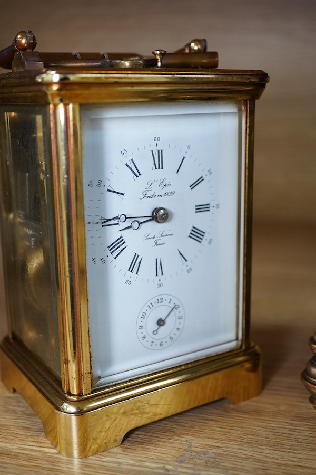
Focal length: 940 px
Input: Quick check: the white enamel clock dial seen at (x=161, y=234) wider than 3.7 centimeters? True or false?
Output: True.
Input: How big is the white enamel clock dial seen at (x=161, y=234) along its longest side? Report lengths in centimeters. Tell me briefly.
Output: Approximately 10.4 centimeters.
